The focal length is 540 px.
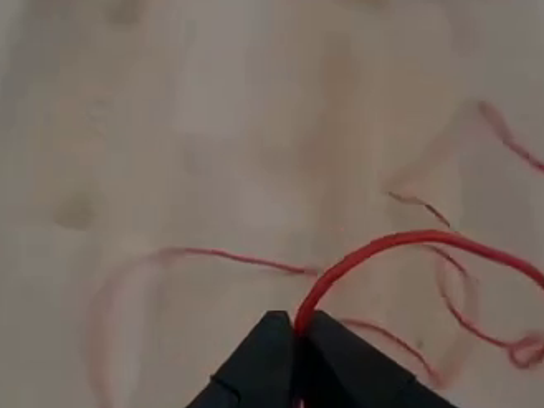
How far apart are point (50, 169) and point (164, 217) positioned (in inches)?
3.09

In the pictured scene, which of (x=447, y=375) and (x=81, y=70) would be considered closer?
(x=447, y=375)

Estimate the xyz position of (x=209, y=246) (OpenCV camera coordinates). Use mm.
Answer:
(-36, 24, 300)

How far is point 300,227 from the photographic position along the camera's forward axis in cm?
30.8

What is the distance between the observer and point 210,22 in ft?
1.255

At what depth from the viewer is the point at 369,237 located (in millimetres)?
308

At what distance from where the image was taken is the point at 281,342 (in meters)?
0.086

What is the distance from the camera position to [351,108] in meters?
0.352

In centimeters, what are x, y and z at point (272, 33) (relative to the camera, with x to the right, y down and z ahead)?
(-0.1, -11.7, 38.0)

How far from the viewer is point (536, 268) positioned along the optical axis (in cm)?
30.4

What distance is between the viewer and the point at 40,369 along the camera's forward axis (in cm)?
26.2

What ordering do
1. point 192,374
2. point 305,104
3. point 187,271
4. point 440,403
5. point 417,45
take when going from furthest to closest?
point 417,45 → point 305,104 → point 187,271 → point 192,374 → point 440,403

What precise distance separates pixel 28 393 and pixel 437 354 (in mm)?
209

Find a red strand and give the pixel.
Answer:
(443, 253)

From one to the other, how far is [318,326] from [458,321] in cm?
21.5

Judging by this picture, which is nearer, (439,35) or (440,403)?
(440,403)

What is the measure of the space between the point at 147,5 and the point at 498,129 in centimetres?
25.3

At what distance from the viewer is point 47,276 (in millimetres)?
286
